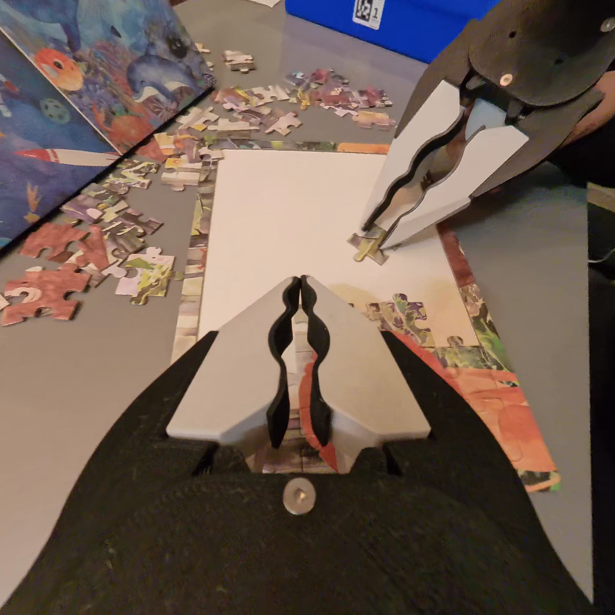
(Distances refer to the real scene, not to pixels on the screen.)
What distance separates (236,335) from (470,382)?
0.159m

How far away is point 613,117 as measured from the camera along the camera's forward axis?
8.29 inches

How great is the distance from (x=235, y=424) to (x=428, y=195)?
0.614 ft

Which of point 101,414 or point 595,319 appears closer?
point 101,414

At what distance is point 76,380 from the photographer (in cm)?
15.8

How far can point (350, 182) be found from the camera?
25.8cm

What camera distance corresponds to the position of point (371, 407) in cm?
7.1

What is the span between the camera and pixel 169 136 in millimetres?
262

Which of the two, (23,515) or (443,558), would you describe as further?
(23,515)

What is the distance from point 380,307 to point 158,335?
15.0 centimetres

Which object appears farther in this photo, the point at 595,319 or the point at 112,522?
the point at 595,319

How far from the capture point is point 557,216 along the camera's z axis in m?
0.262

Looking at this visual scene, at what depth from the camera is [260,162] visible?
0.853ft

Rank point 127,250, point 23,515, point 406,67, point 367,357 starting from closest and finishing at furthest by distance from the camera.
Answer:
point 367,357 < point 23,515 < point 127,250 < point 406,67

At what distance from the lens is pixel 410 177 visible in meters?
0.198

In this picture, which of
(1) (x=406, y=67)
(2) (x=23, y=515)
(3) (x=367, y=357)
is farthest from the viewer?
(1) (x=406, y=67)

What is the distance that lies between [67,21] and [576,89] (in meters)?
0.347

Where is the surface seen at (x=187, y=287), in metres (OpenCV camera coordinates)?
(-0.084, -0.015, 0.193)

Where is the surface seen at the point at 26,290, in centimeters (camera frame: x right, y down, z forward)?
(-18.3, -1.1, 17.9)

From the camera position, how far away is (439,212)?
18.7cm

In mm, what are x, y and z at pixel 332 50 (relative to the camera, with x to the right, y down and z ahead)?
(35, -354, 381)

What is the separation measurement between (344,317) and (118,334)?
150 millimetres

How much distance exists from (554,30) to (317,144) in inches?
7.11
